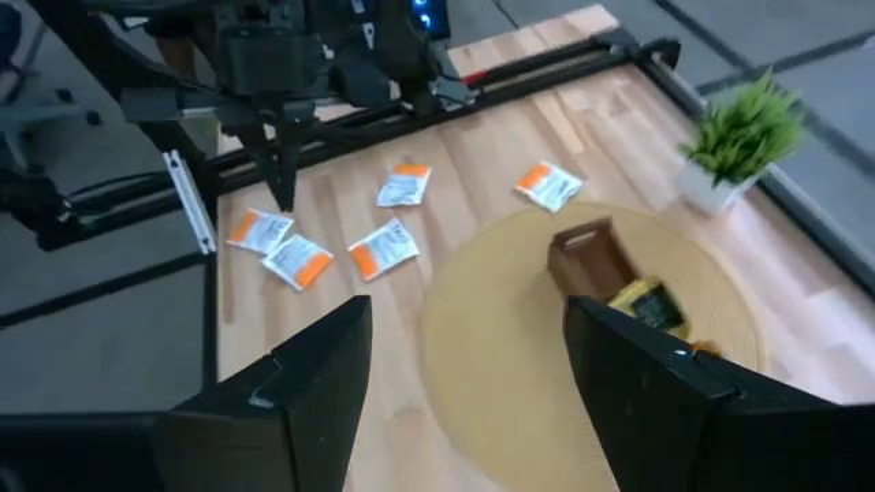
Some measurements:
How wide must the gripper open to fit around the white-and-orange sachets at <386, 249> (inches)?

3.3 inches

Depth of the plant at <741, 130> from the viewer (inches)?

18.3 inches

